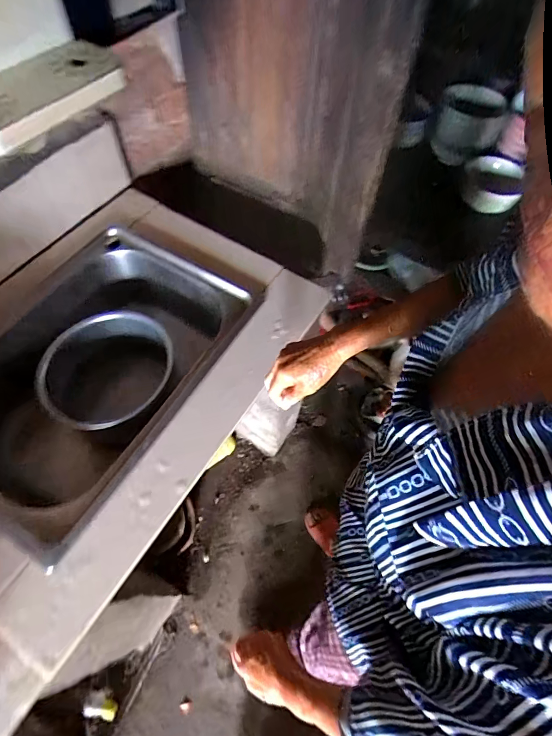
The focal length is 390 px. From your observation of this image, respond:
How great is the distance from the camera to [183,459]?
22.96 inches

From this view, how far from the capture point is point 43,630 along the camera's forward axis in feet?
1.520

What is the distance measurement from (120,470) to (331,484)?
0.863 metres

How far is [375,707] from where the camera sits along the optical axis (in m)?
0.300

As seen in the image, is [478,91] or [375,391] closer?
[478,91]

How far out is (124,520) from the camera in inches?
20.90

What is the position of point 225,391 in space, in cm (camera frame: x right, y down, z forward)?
(-8.2, 3.8, 64.1)

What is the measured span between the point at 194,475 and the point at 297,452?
2.620 ft

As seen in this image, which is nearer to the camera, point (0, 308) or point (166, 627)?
point (0, 308)

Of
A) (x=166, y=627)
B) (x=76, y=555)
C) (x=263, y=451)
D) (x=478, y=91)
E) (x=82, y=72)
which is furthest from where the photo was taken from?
(x=263, y=451)

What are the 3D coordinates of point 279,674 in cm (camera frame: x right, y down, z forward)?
(0.3, 33.4, 42.8)

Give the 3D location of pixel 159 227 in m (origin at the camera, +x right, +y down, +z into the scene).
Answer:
(-0.238, -0.285, 0.800)

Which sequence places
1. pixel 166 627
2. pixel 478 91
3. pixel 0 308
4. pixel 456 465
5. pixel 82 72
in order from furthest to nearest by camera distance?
pixel 166 627
pixel 478 91
pixel 0 308
pixel 82 72
pixel 456 465

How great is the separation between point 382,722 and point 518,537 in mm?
234

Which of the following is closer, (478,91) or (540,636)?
(540,636)

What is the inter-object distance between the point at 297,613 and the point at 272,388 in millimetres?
873

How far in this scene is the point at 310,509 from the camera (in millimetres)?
1232

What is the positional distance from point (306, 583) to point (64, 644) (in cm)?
81.3

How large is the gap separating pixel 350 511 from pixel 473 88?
96.1 centimetres

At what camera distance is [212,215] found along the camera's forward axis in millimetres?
1173

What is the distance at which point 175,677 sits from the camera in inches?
39.69

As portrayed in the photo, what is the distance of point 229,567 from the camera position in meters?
1.142

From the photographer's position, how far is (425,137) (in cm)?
95.1
